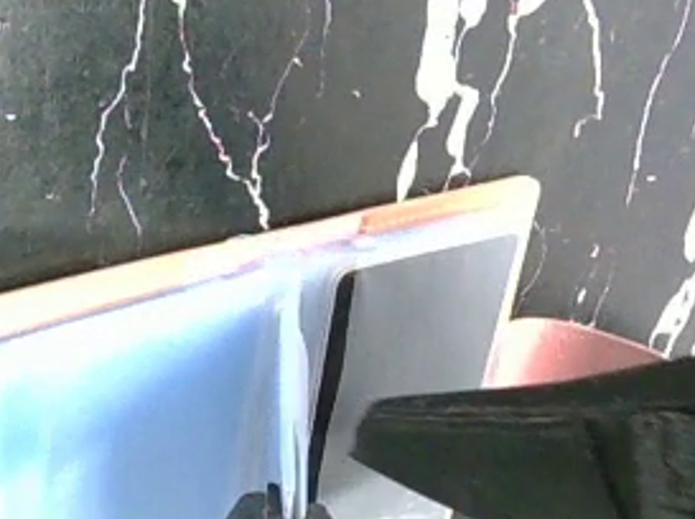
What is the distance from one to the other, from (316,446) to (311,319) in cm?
3.0

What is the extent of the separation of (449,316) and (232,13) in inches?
3.62

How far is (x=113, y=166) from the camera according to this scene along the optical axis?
0.484 ft

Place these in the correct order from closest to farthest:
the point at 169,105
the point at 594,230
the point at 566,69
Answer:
the point at 169,105 → the point at 566,69 → the point at 594,230

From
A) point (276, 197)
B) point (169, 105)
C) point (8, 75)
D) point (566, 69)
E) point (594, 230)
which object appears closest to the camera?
point (8, 75)

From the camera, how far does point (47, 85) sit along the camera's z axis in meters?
0.13

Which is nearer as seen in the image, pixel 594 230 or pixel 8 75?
pixel 8 75

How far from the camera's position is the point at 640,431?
0.18 metres

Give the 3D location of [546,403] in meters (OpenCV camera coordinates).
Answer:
(0.036, 0.027, 0.184)

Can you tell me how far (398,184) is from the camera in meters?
0.20

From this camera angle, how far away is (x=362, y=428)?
201mm

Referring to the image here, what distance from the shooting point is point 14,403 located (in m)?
0.15

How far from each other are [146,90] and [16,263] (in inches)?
1.22

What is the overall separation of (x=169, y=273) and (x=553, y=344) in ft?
0.45

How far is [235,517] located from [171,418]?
0.157ft

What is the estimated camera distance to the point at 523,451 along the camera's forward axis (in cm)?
18.8

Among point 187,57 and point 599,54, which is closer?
point 187,57

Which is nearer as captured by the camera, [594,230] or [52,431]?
[52,431]

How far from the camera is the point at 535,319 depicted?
0.869ft

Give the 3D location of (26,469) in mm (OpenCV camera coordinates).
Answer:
(-50, 33, 152)

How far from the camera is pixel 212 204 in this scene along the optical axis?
0.17m

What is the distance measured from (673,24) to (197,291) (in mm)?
147

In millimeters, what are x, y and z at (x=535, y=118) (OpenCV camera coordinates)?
(40, -30, 224)
